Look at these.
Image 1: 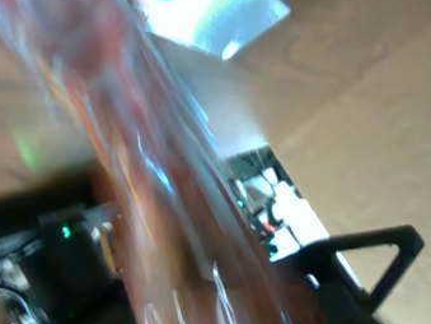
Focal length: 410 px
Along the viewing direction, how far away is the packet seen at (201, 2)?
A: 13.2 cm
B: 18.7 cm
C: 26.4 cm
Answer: B
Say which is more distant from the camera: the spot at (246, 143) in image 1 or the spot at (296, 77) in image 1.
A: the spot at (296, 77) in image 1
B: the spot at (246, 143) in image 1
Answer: B
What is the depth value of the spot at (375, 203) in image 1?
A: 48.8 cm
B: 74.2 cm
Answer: B
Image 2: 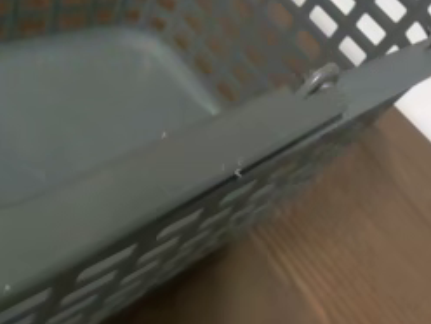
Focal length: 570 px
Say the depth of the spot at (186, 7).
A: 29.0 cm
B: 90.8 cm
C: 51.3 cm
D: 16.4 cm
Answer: C
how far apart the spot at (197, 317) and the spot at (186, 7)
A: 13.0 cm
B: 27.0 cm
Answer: B
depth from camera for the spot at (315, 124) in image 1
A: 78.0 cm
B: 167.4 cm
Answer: A
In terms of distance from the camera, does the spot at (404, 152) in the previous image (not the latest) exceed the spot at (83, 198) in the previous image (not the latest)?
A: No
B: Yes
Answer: B
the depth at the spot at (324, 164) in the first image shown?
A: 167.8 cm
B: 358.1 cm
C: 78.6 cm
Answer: C
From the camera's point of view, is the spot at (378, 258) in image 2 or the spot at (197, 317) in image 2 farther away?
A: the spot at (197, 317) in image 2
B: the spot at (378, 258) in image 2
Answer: B
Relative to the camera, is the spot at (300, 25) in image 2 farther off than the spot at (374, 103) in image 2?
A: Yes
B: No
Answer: A
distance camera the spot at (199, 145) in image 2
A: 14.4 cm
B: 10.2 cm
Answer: A
